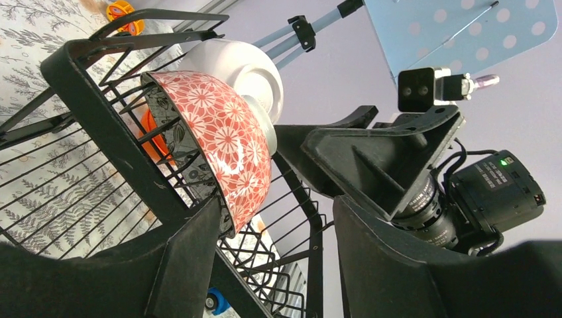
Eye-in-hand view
- What distance is the spot at pixel 362,152 from the camera at?
- That's 18.9 cm.
- what depth is the spot at pixel 356,244 at
- The spot at pixel 356,244 sits about 10.3 cm away.
- Can you tell how far the spot at pixel 527,79 is from the camera?
- I'd say 60.3 cm.
- How far is the spot at pixel 344,204 from where the picture was taken?
- The depth is 12.5 cm.
- The spot at pixel 277,102 is how far from the camera?
- Around 27.0 cm.
